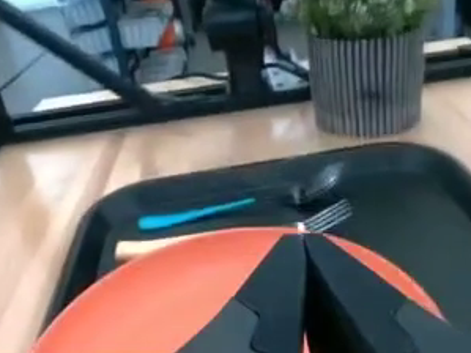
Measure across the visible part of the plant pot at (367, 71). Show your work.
Actual size ≈ 12.4 cm
Opposite edges: (310, 88), (423, 82)
Apparent size = √((423 - 310)² + (88 - 82)²) = 113 px
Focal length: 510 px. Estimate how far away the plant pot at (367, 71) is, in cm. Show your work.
Depth = focal length × actual size / apparent size = 510 × 12.4 / 113 = 56.0 cm
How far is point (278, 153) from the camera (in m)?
0.56
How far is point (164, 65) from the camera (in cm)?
302.8
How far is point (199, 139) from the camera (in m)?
0.63
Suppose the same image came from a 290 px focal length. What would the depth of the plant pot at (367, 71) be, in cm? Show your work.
Depth = focal length × actual size / apparent size = 290 × 12.4 / 113 = 31.8 cm
